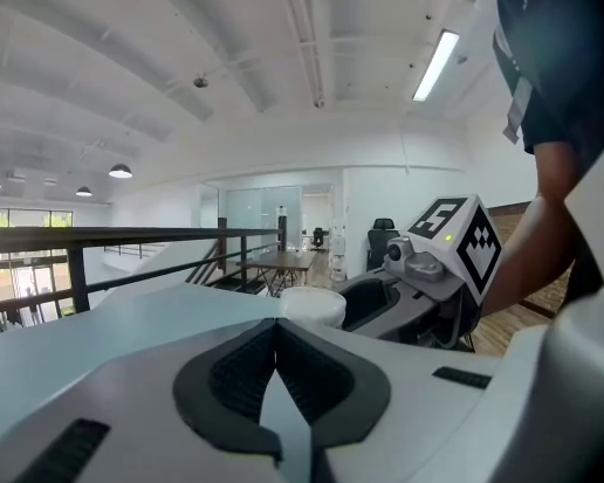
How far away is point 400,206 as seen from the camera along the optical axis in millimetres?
2966

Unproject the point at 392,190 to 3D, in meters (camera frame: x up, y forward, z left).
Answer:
(0.888, 2.974, -1.630)

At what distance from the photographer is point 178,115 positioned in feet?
9.18

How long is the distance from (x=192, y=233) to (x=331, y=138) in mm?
2971

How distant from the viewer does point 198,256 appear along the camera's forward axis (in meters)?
2.84

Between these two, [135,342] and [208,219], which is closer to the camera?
[135,342]

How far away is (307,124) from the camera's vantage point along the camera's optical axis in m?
2.99

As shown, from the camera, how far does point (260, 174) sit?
3311 mm

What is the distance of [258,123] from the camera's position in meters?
3.13

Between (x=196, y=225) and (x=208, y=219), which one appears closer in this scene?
(x=196, y=225)

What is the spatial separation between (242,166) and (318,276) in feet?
9.32

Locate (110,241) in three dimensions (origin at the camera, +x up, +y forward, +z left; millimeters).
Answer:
(-12, 458, 749)

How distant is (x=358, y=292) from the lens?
186mm

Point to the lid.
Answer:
(314, 305)

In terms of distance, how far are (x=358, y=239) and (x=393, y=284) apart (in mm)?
3144

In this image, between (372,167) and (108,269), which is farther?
(108,269)

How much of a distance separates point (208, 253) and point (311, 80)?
140.96 inches

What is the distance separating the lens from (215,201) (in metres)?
4.91
